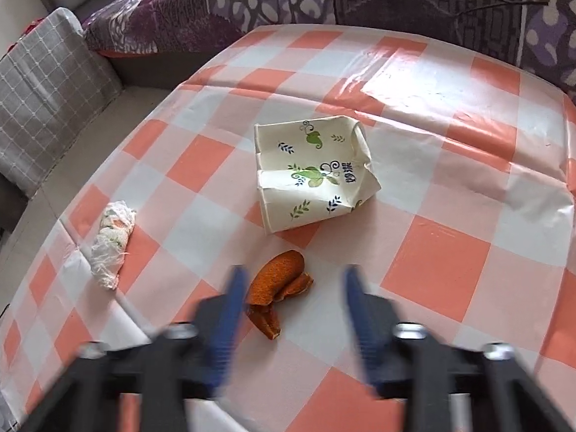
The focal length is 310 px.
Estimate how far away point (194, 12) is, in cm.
53.4
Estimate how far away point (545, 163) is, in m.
0.17
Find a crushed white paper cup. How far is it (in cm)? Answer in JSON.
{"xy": [315, 174], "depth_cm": 20.2}
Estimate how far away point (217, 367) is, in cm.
7.0
